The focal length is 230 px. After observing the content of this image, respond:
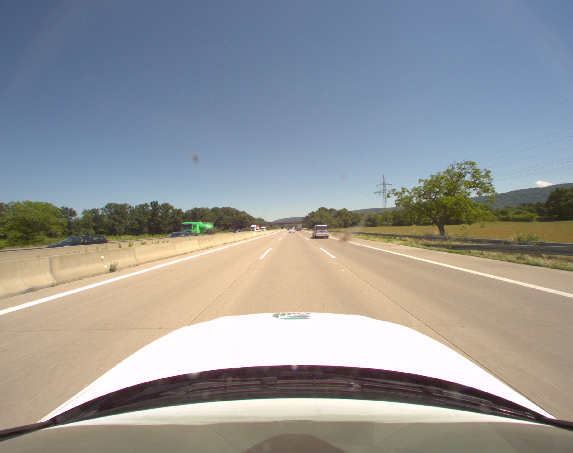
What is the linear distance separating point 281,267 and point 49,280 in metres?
6.90

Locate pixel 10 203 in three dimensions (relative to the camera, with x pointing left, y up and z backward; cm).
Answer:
(6172, 494, -5192)

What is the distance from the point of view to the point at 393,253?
1297cm

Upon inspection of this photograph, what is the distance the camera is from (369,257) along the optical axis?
37.3ft

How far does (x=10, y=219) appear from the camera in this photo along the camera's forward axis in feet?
168

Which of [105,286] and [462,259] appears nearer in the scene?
[105,286]

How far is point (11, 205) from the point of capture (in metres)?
52.4

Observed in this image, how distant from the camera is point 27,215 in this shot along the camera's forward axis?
51.6 meters

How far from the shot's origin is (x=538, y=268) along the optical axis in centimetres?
782

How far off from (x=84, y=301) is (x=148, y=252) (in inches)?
260

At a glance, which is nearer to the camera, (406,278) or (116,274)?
(406,278)

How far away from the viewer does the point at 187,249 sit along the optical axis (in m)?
15.2

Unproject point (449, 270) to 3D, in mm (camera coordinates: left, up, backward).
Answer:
(-5568, -1490, -7820)

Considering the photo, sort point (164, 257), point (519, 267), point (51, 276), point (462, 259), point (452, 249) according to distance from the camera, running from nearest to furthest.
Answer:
point (51, 276)
point (519, 267)
point (462, 259)
point (164, 257)
point (452, 249)

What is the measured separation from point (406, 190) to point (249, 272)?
3188cm

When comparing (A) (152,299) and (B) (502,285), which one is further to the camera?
(B) (502,285)

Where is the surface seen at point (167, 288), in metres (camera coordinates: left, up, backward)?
(3.15, -1.62, -6.09)

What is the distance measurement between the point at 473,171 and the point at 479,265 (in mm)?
23306

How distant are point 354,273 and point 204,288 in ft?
15.1

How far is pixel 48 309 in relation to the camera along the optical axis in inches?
182

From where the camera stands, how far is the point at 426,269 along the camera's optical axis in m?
8.01

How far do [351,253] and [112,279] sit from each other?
35.6 feet

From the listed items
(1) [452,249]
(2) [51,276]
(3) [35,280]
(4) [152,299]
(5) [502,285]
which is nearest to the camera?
(4) [152,299]
